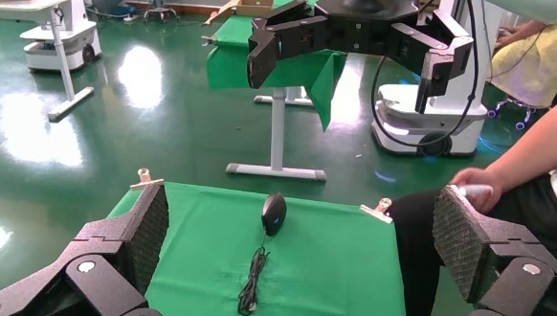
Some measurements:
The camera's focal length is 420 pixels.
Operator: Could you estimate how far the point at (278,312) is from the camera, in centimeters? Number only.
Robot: 65.1
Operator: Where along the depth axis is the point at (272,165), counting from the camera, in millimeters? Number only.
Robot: 2134
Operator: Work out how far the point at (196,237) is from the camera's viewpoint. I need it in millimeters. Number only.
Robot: 781
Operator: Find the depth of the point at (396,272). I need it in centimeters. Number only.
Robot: 73.6
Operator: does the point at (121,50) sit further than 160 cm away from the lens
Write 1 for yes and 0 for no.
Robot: 1
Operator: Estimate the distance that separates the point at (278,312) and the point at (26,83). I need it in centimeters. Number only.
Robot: 307.3
